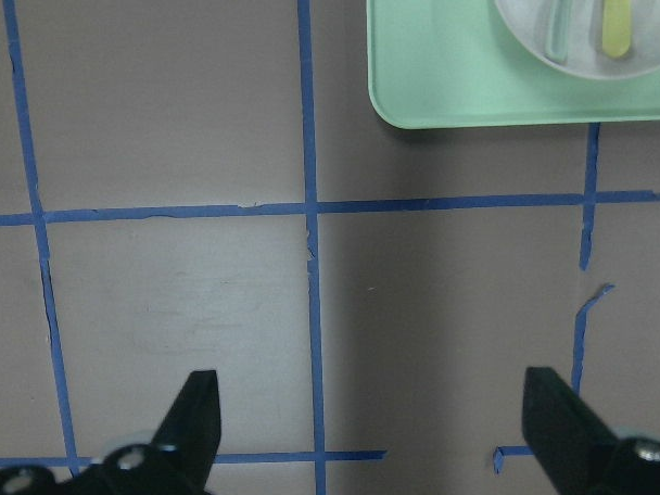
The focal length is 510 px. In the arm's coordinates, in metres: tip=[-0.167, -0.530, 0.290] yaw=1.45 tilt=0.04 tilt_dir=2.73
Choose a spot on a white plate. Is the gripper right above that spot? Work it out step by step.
White plate: at (525, 16)
Spot straight below the gripper: (350, 246)
Gap right in the image ≈ 0.144 m
Gap up in the image ≈ 0.187 m
Image right, in the arm's axes = (cos(yaw), sin(yaw)) = (cos(1.45), sin(1.45)) = (0.121, 0.993)
Image up, in the arm's axes = (-sin(yaw), cos(yaw)) = (-0.993, 0.121)
Move = gap right · image right + gap up · image up = 0.144 · (0.121, 0.993) + 0.187 · (-0.993, 0.121) = (-0.168, 0.166) m
Goal = tip + move = (-0.167, -0.530) + (-0.168, 0.166) = (-0.335, -0.364) m
Distance to move = √((-0.168)² + 0.166²) = 0.236 m
Lined up (within 0.02 m)? 0.236 ≥ 0.02, so no
